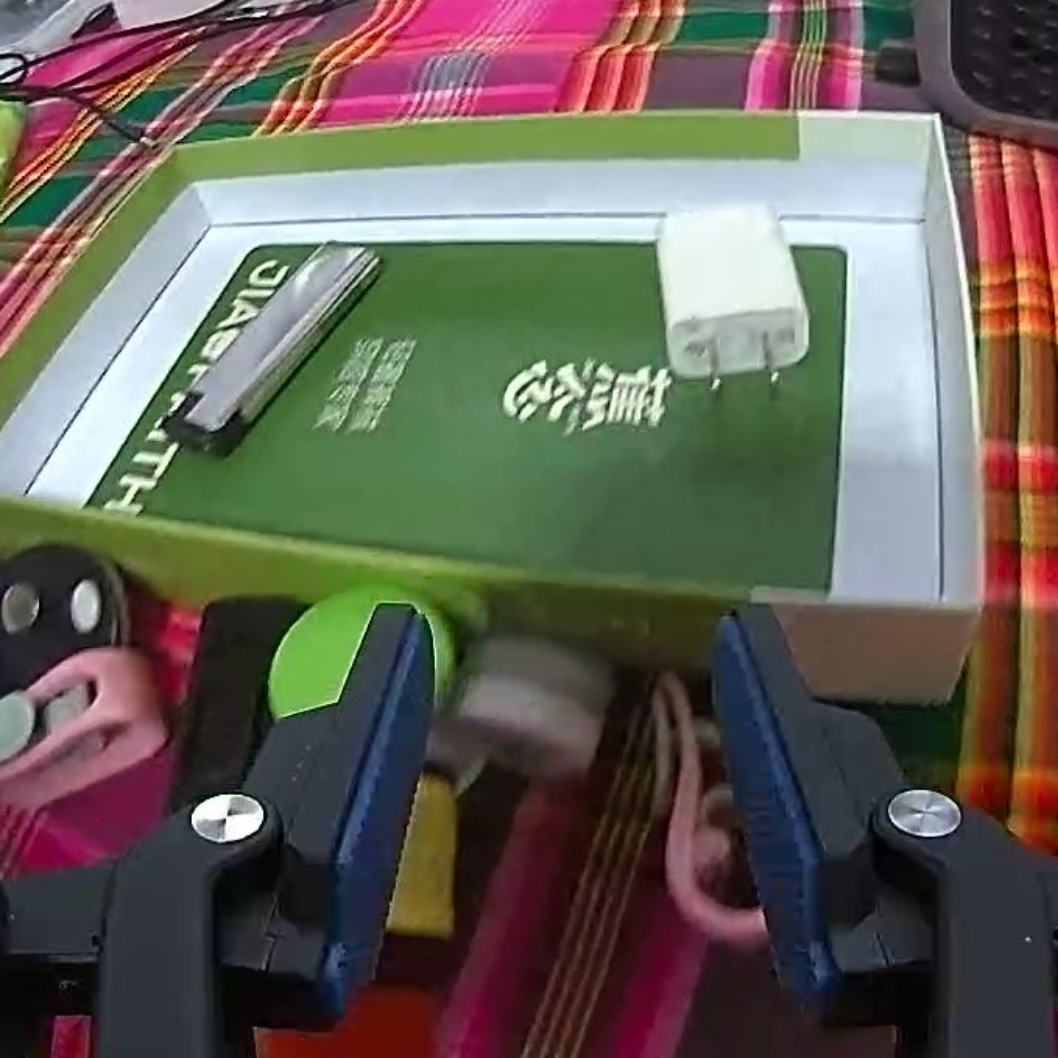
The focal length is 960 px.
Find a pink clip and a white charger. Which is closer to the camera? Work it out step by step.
Pink clip: pixel (98, 714), depth ~ 16.7 cm
White charger: pixel (730, 293), depth ~ 21.6 cm
Depths: 16.7 < 21.6
Closer to the camera: pink clip
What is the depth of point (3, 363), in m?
0.230
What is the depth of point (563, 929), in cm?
14.5
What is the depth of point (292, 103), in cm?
37.4
